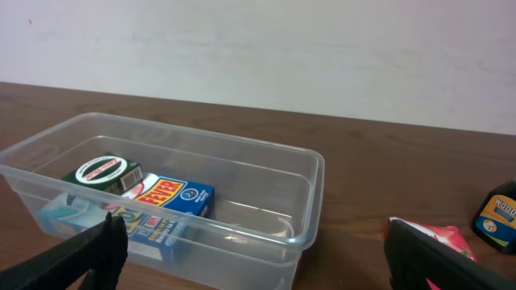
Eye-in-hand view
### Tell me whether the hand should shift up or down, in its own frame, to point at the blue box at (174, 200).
It's down.

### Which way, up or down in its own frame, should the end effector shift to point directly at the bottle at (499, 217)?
You'd move down.

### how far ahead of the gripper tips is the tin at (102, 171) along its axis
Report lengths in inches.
Around 7.7in to go.

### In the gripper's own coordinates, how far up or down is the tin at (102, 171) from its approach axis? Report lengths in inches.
It's 3.4in down.

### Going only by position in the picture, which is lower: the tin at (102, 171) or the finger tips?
In the picture, the finger tips appear lower than the tin at (102, 171).

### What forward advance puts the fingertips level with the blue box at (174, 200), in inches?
6.9in more.

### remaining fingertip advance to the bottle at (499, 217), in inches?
Still 6.3in.

